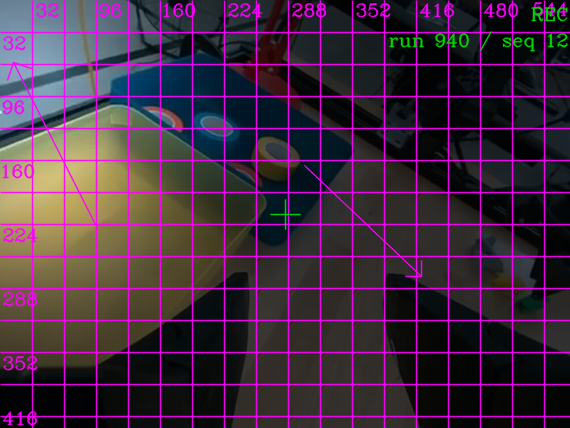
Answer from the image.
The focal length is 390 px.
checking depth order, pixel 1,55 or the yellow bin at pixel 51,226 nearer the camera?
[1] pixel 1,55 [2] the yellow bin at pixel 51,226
[2] the yellow bin at pixel 51,226
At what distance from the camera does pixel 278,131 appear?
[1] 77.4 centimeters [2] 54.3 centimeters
[2] 54.3 centimeters
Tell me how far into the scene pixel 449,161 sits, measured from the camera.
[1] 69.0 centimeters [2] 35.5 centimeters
[1] 69.0 centimeters
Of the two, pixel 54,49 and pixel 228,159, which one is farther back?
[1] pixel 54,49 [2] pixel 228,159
[1] pixel 54,49
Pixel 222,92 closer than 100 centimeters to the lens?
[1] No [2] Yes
[2] Yes
